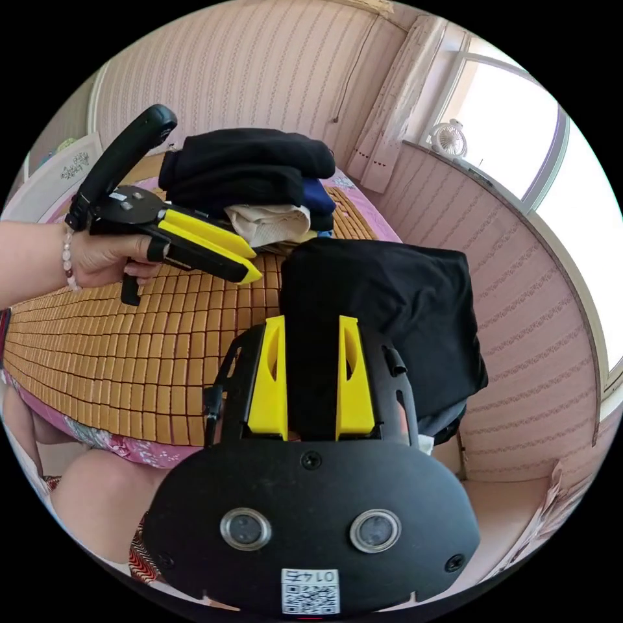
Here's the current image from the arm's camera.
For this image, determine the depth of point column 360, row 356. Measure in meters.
0.085 meters

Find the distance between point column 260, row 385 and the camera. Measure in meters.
0.072 meters

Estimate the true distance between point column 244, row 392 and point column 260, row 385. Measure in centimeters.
0.7 centimeters

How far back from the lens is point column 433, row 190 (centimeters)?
84.0 centimeters

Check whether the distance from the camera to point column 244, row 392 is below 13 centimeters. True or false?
true

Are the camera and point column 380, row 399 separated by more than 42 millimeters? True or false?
true

